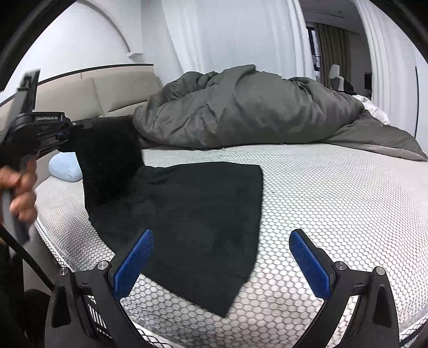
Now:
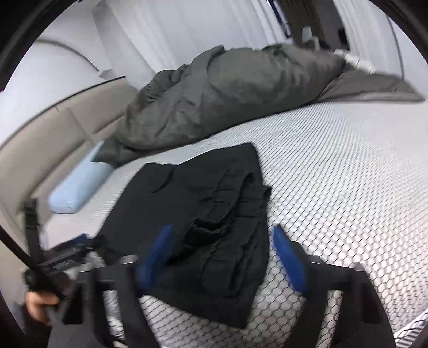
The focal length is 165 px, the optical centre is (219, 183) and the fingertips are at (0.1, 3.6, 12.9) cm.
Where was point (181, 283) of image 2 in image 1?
[169, 268]
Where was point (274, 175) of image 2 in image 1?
[273, 199]
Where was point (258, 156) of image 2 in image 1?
[263, 179]
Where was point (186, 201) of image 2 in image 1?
[186, 201]
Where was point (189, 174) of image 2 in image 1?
[194, 178]
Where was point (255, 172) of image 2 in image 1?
[257, 193]
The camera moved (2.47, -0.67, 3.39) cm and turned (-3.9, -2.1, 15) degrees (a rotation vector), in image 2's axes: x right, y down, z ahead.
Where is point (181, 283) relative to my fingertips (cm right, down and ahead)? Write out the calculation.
Same point in image 1: (169, 268)
Lens distortion: too large to triangulate
Depth ~ 15.4 cm
Right of the camera ~ -4.3 cm
Down from the camera ~ 11.1 cm
From the fingertips = (right, down, depth) - fingertips = (-4.3, 11.1, 15.4) - (0.1, 3.6, 12.9) = (-4.4, 7.5, 2.5) cm
Is that point where the fingertips would close? no
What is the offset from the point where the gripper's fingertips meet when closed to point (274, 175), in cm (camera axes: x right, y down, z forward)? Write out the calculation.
Same point in image 1: (273, 199)
Lens distortion: small
Corrected for the turn = (273, 199) rotated by (3.9, 2.1, -15) degrees = (281, 173)
Parallax in x = 281 - 274 = 7 px, too small to triangulate
Depth ~ 27.0 cm
Right of the camera ~ 9.2 cm
Down from the camera ~ -1.3 cm
From the fingertips = (right, down, depth) - fingertips = (9.2, -1.3, 27.0) - (0.1, 3.6, 12.9) = (9.1, -4.9, 14.1) cm
Is that point where the fingertips would close? no
